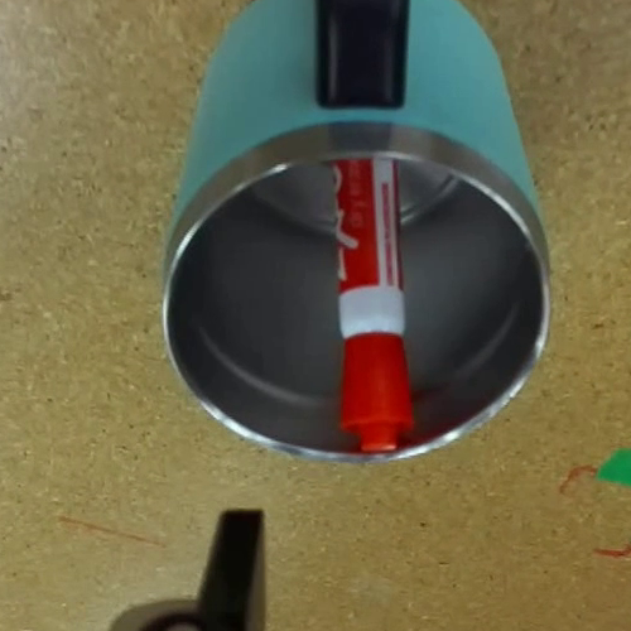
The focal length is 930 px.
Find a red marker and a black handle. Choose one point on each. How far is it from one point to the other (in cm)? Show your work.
Red marker: at (379, 419), depth ~ 22.2 cm
Black handle: at (362, 87), depth ~ 18.0 cm
Gap across the image ~ 6.4 cm
Depth gap = 22.2 - 18.0 = 4.2 cm
Straight-line distance = sqrt(gap across the image**2 + depth gap**2) = sqrt(6.4**2 + 4.2**2) = 7.7 cm
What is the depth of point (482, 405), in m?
0.23
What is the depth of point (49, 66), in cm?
27.8
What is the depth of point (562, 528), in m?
0.43
